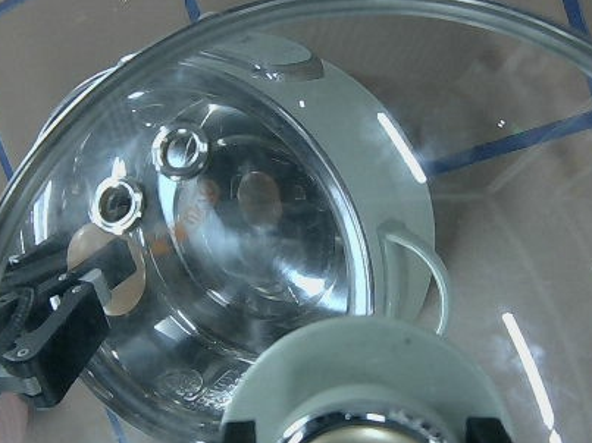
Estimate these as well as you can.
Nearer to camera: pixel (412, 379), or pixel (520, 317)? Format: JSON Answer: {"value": "pixel (412, 379)"}
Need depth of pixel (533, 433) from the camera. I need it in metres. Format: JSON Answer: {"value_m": 0.462}
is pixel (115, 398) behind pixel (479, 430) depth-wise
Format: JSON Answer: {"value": true}
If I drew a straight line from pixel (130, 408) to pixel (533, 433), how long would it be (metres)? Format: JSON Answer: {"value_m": 0.269}
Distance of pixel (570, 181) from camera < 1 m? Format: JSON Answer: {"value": true}
